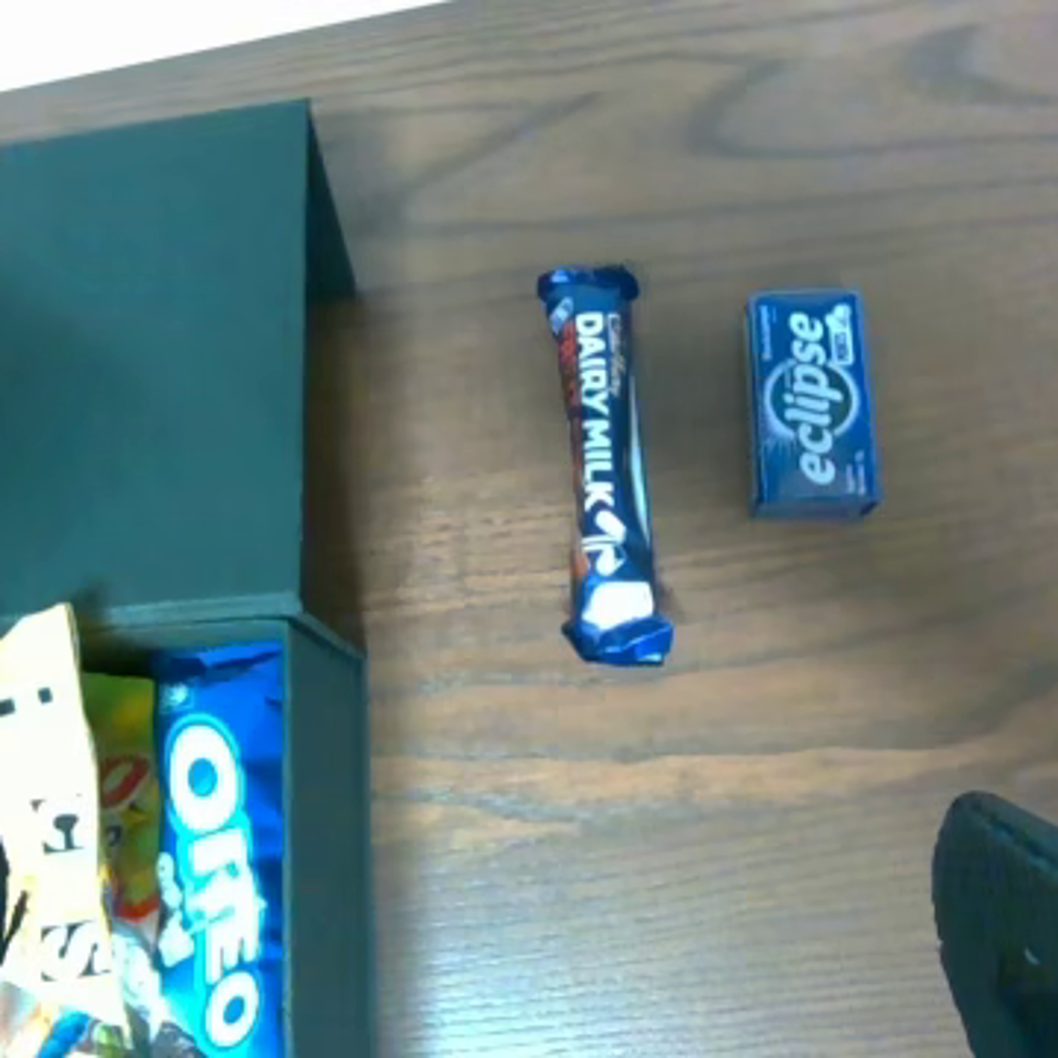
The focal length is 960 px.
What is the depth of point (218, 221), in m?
0.31
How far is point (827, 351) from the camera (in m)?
0.32
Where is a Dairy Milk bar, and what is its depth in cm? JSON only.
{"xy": [603, 465], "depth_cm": 31.7}
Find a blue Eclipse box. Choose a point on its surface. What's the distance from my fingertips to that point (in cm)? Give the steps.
Where the fingertips would meet: pixel (454, 873), depth ≈ 9.5 cm
Blue Eclipse box: pixel (812, 409), depth ≈ 31.9 cm
Forward = object depth - fingertip depth = 31.9 - 9.5 = 22.4 cm
Right of the fingertips ≈ 12.0 cm
Down from the fingertips ≈ -7.3 cm
Distance = sqrt(forward^2 + right^2 + down^2) = sqrt(22.4^2 + 12.0^2 + (-7.3)^2) = 26.4 cm
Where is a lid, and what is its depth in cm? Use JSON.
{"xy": [27, 383], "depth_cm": 29.9}
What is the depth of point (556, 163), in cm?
38.8
